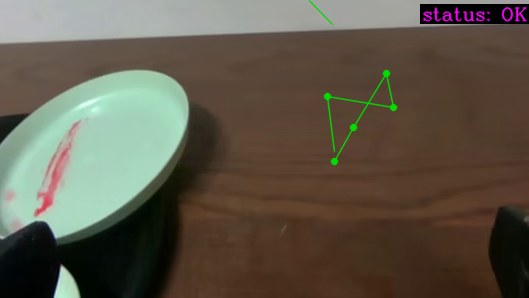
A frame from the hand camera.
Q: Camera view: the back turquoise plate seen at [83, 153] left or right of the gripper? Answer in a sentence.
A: With the gripper as reference, the back turquoise plate seen at [83, 153] sits to the left.
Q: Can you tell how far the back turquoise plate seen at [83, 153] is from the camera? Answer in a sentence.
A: From the viewpoint of this photo, the back turquoise plate seen at [83, 153] is 37.9 cm away.
